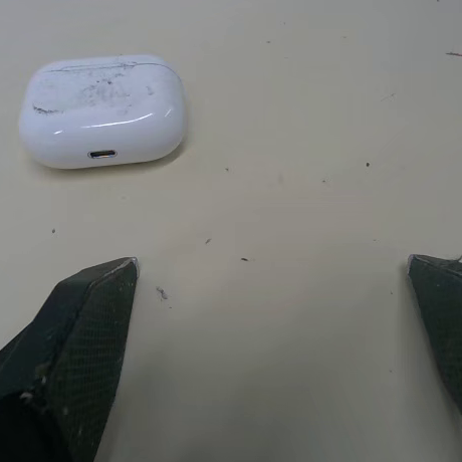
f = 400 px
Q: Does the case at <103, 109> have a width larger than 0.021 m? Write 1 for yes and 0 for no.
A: 1
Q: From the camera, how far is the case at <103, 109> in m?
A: That's 0.111 m.
